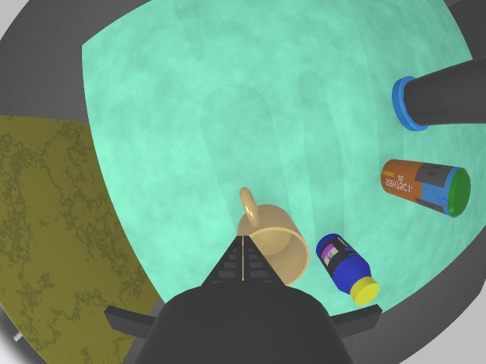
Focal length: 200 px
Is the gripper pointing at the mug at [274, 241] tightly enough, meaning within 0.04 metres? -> no
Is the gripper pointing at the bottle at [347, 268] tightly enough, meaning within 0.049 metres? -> no
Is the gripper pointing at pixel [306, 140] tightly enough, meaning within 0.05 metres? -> no
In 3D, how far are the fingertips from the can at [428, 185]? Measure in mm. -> approx. 204 millimetres
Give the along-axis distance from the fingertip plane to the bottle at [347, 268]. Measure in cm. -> approx. 1.2 centimetres
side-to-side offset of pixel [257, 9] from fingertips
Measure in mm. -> 22 millimetres to the right
